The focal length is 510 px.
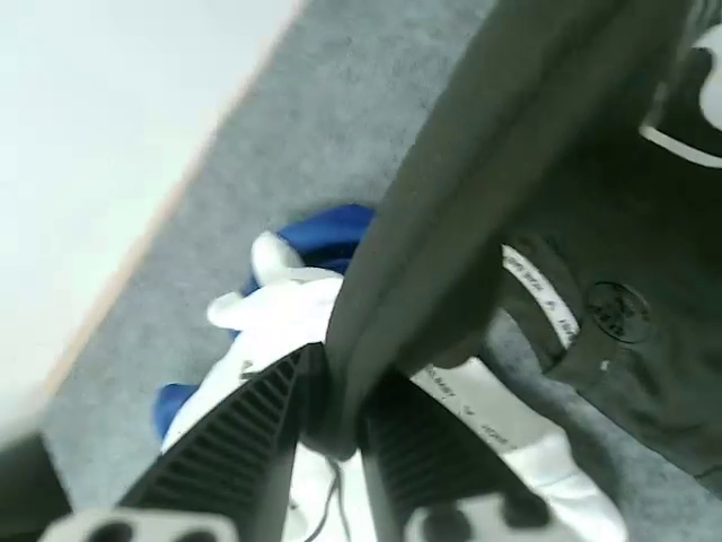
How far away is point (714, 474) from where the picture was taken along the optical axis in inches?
8.67

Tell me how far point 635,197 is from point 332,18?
235 mm

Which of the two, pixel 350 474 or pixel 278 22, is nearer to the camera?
pixel 350 474

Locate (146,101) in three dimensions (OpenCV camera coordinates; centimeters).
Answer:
(-15.0, -12.0, 36.0)

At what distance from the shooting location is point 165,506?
0.263 feet

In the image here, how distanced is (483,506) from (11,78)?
0.35 metres

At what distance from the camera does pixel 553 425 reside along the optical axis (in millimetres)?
253

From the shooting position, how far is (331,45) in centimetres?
35.0

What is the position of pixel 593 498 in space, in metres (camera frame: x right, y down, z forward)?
(0.104, 0.101, 0.227)

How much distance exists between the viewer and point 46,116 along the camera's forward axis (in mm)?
331

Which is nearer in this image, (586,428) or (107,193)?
(586,428)

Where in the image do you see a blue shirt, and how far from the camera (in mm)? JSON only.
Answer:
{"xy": [328, 226], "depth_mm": 307}

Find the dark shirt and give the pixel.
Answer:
[451,226]

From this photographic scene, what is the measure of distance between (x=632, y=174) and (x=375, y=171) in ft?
0.50

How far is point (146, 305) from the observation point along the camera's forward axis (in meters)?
0.45

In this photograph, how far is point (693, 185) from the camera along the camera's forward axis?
0.21 meters

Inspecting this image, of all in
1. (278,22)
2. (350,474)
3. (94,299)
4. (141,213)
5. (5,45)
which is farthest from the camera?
(94,299)

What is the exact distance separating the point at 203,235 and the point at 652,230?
0.32 m

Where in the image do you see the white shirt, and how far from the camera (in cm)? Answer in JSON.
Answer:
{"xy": [283, 311], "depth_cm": 28.6}

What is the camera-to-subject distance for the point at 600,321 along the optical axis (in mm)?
225
